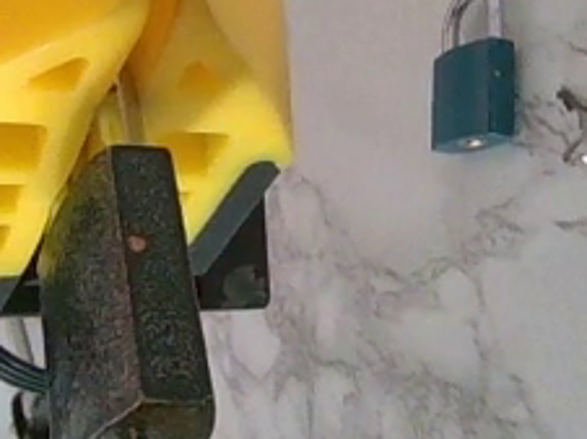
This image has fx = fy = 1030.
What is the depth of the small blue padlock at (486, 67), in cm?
27.0
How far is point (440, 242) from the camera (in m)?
0.267
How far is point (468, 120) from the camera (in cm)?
24.9
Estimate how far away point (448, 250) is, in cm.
26.4
